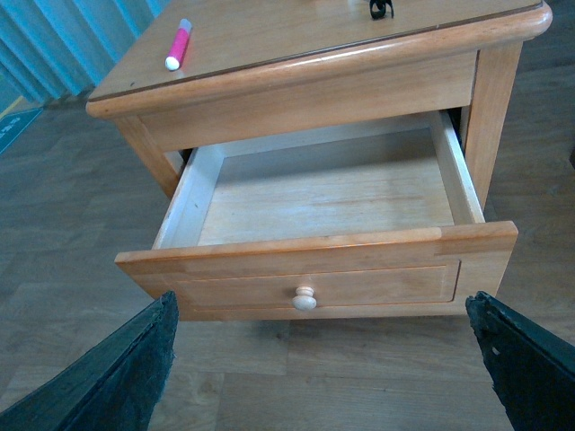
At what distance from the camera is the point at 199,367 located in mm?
690

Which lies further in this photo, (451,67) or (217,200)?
(217,200)

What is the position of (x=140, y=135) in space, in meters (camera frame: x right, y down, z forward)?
(-0.185, -0.106, 0.446)

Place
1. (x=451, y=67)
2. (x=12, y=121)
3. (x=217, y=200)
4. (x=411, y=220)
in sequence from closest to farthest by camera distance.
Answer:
(x=451, y=67) → (x=411, y=220) → (x=217, y=200) → (x=12, y=121)

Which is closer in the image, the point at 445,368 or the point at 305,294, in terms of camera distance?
the point at 305,294

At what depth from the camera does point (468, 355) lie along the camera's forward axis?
586mm

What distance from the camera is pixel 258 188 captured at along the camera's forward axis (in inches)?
21.20

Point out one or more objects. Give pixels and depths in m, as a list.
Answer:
- drawer [314, 270]: 0.333 m

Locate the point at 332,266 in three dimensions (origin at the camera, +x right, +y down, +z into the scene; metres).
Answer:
(0.040, 0.042, 0.325)

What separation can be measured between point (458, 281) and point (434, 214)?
12.1 centimetres

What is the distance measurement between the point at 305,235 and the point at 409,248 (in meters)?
0.182

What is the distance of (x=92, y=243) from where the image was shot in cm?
101.0

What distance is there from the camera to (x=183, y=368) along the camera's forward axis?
2.287ft

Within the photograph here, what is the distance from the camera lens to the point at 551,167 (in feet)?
2.518

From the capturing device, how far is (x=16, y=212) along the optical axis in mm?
1223

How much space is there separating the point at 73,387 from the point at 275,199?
1.495 ft

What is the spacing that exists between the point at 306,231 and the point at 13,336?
2.798 feet

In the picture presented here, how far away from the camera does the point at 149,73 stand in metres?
0.412
